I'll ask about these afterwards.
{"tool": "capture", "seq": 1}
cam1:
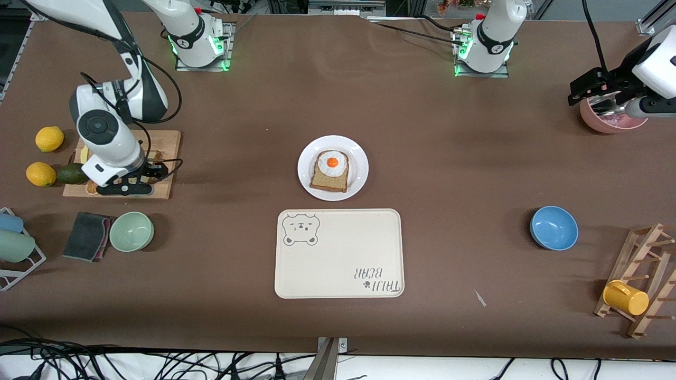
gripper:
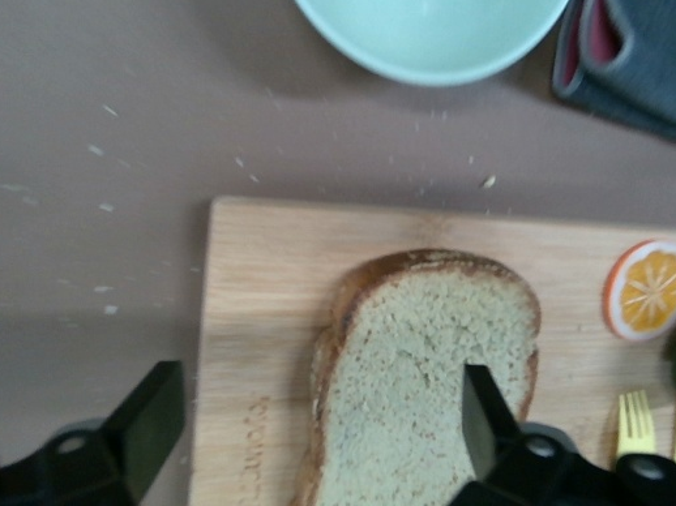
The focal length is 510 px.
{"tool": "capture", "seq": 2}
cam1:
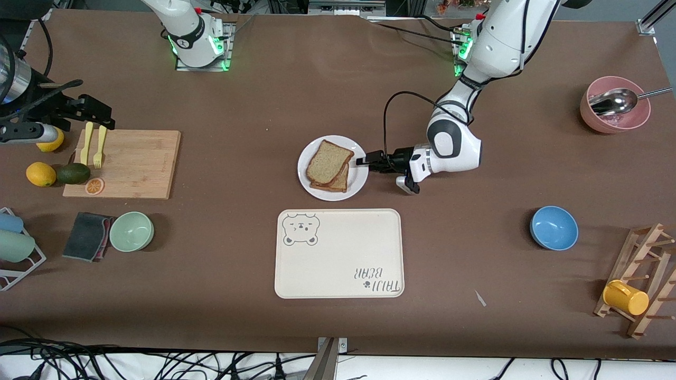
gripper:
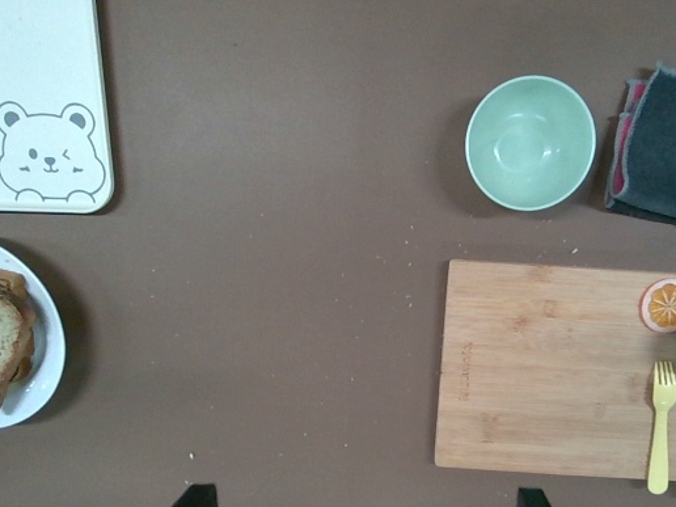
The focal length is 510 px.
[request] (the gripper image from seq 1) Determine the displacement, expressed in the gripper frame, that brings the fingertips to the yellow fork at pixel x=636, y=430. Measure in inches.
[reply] Move the gripper 6.6 inches right, 3.5 inches down and 4.3 inches forward.
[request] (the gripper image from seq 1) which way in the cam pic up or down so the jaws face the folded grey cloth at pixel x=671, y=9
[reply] Shift up.
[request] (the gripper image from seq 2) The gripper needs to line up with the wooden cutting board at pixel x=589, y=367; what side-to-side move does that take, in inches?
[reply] Something like 8.5 inches right.
